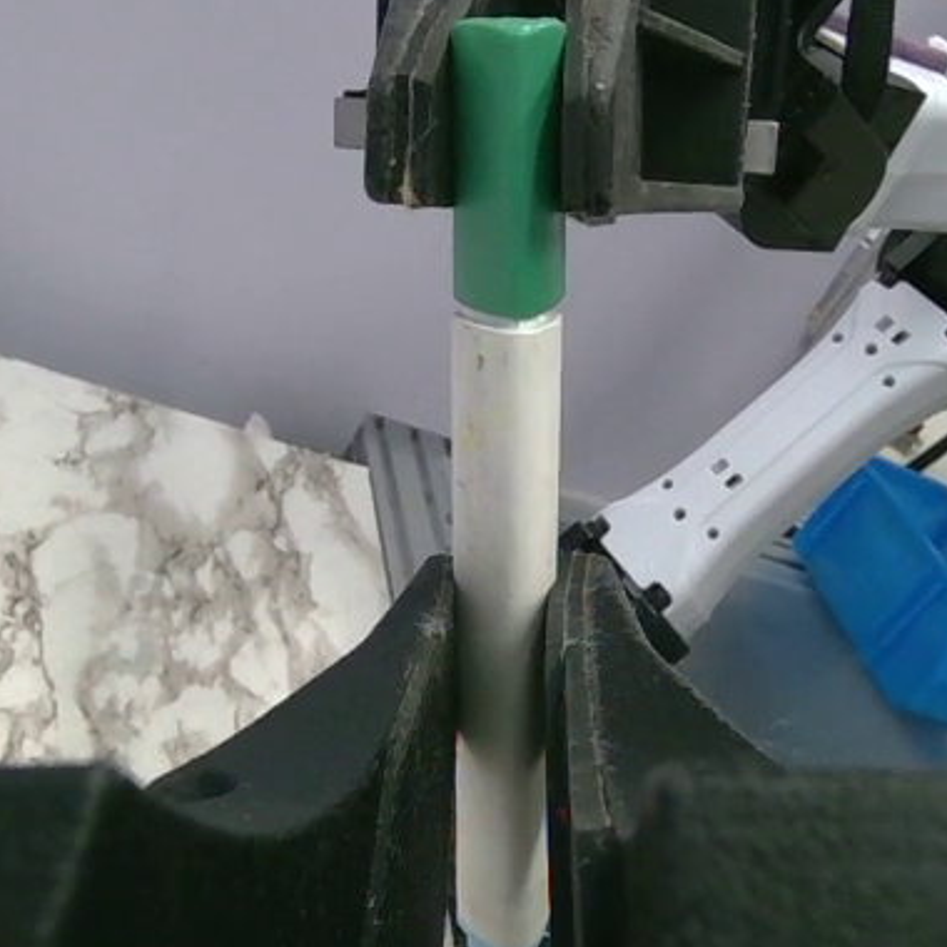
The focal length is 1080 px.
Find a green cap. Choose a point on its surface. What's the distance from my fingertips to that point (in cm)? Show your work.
Where the fingertips would meet: at (510, 579), depth ≈ 14.9 cm
Green cap: at (509, 170), depth ≈ 11.0 cm
Forward = object depth - fingertip depth = 11.0 - 14.9 = -3.9 cm
Right of the fingertips ≈ 0.2 cm
Down from the fingertips ≈ -4.6 cm
Straight-line distance = sqrt(forward^2 + right^2 + down^2) = sqrt((-3.9)^2 + 0.2^2 + (-4.6)^2) = 6.0 cm
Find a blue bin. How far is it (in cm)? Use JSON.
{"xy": [943, 594], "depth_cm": 85.0}
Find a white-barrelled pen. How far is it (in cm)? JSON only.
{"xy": [509, 556], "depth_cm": 12.4}
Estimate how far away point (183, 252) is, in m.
0.687
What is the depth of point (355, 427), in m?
0.798
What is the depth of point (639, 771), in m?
0.077
